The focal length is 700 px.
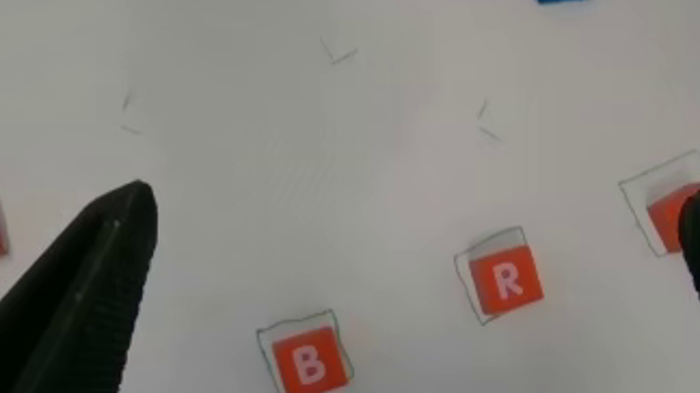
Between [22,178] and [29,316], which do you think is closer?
[29,316]

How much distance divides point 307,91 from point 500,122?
106 mm

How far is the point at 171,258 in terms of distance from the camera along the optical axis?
0.340 meters

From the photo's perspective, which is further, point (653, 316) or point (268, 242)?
point (653, 316)

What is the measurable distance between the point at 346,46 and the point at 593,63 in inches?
5.59

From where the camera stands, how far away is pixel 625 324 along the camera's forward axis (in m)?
0.379

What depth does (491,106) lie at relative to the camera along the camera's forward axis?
1.254 ft

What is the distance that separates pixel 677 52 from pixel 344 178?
0.700 feet

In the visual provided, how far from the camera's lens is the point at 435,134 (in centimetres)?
37.4

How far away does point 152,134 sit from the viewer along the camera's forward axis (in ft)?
1.138

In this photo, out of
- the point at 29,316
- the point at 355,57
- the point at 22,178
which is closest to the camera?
the point at 29,316

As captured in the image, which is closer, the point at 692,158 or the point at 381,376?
the point at 381,376

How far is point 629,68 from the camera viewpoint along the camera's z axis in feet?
1.317

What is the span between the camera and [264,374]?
34.0 cm

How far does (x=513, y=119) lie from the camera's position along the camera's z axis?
0.383 metres

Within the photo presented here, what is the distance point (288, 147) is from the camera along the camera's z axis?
0.358m

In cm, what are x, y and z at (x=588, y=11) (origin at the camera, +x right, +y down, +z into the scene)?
(13.7, -10.5, 40.2)

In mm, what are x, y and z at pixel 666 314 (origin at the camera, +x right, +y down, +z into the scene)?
(178, 66, 385)

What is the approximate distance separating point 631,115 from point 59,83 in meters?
0.307

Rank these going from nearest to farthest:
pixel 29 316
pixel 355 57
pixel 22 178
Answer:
pixel 29 316 < pixel 22 178 < pixel 355 57

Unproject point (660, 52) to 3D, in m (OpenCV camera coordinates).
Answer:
(0.180, -0.083, 0.407)

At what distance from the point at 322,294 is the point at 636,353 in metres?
0.178

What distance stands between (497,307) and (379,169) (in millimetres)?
94
